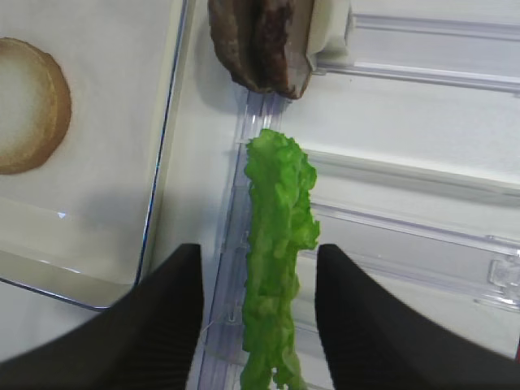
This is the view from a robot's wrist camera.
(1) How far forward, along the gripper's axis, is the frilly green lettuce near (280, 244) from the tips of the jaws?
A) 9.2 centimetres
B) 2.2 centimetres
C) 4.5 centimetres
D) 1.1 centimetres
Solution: B
